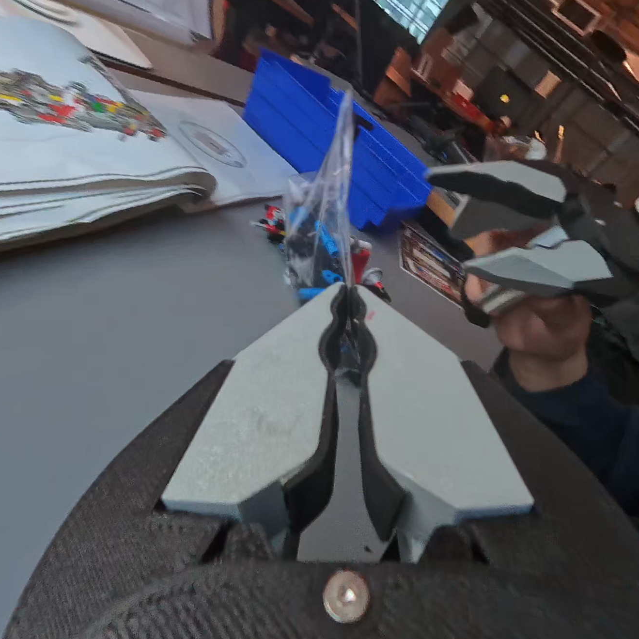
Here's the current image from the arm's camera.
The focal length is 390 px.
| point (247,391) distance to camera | 8.8 centimetres |
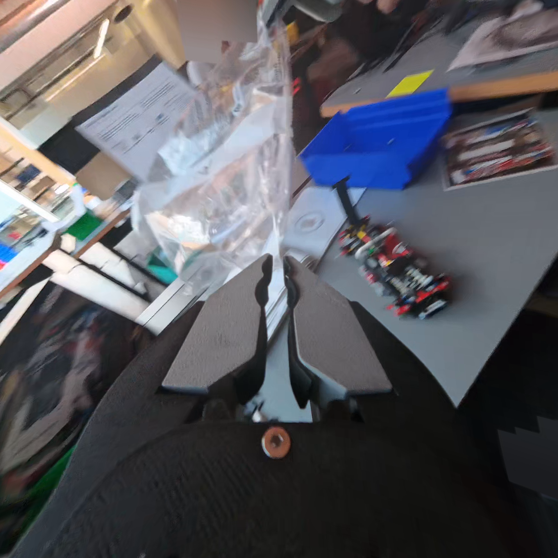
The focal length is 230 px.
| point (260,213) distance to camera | 14.2 centimetres |
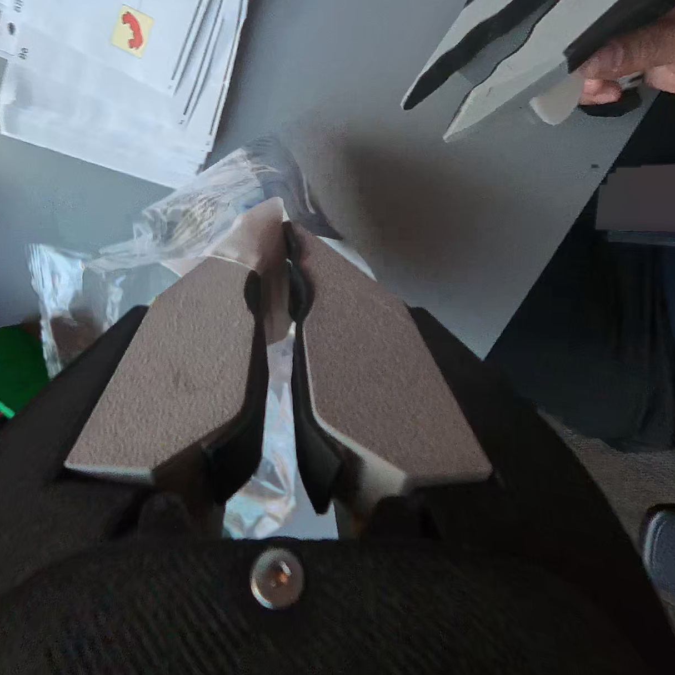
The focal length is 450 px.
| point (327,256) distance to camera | 11.2 centimetres |
